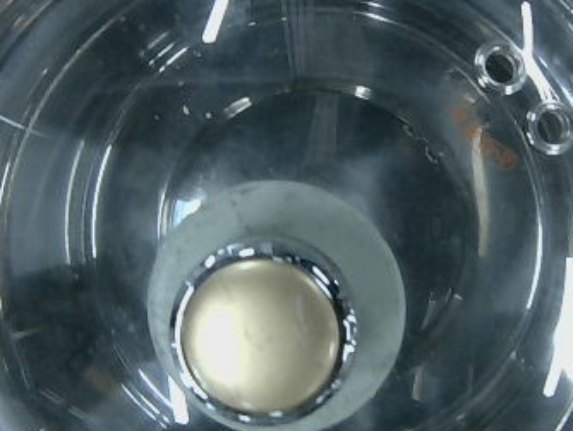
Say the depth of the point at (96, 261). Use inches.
It's 11.6 in away.
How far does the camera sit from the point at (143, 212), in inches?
Depth: 11.9 in.
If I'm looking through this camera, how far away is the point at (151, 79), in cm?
Estimated at 28.2 cm.
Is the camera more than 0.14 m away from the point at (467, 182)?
Yep
